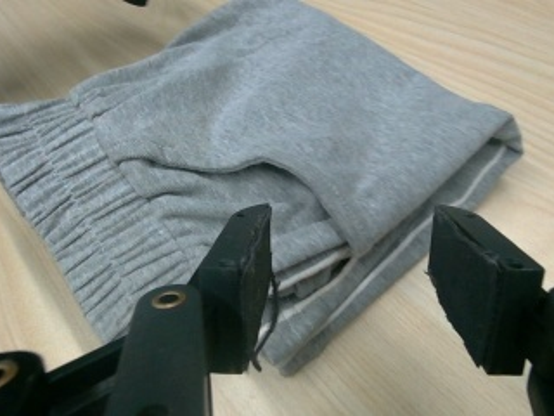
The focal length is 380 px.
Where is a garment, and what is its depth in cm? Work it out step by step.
Location: (281, 111)
Edges: (60, 271), (467, 100)
Apparent span = √((467 − 60)² + (271 − 100)²) = 441 px
True span ≈ 20.6 cm
Depth = focal length × true span / apparent span = 380 × 20.6 / 441 = 17.8 cm
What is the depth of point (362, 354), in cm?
14.9
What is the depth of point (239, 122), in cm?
18.9
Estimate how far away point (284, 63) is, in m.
0.21
